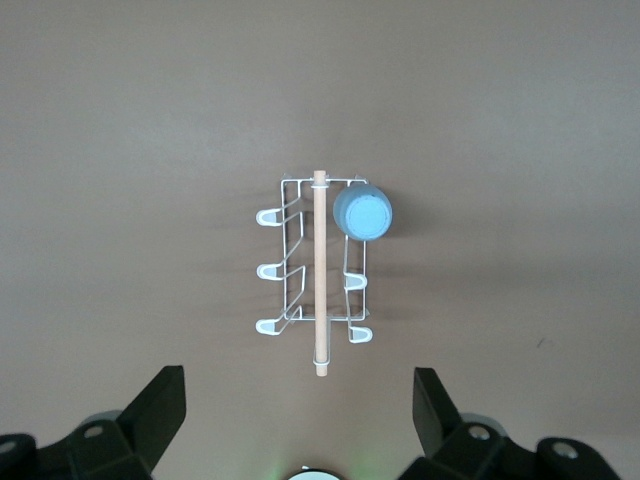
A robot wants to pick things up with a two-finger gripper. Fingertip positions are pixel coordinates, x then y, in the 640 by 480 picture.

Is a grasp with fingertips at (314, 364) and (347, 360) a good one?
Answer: No

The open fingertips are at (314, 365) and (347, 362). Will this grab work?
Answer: No

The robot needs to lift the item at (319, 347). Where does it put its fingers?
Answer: [[308, 272], [334, 272]]

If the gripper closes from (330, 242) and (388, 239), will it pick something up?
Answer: No

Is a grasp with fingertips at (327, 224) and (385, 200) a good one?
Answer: No

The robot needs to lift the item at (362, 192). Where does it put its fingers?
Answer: [[352, 244], [376, 179]]

